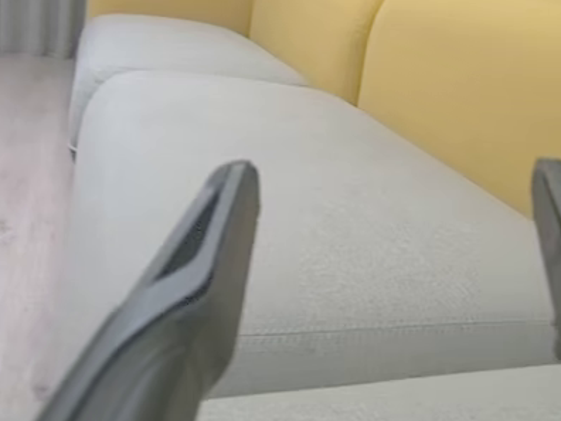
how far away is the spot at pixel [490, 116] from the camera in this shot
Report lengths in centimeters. 109 centimeters
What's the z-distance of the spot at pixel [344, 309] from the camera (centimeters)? 61 centimeters
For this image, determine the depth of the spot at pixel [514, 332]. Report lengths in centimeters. 65 centimeters
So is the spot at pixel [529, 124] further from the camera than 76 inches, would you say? no
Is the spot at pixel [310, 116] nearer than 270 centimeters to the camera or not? yes
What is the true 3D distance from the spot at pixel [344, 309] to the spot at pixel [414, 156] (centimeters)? 54 centimeters
